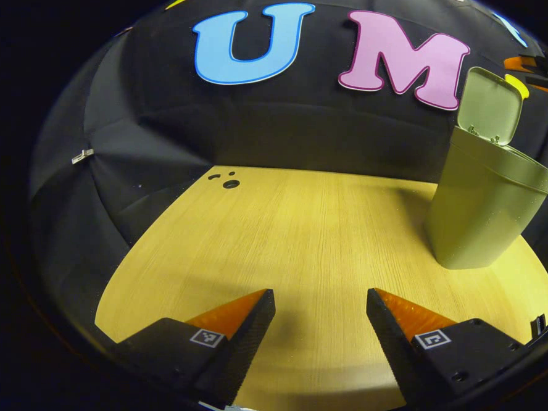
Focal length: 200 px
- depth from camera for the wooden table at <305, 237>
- 0.411m.
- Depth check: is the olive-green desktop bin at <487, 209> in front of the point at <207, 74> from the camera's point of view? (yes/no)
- Yes.
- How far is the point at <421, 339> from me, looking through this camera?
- 0.051m.
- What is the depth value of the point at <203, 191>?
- 0.607m.
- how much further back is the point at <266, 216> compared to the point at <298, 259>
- 0.121m.
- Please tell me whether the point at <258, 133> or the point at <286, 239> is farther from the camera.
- The point at <258, 133>.
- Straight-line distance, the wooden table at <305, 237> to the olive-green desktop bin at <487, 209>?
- 0.359m.
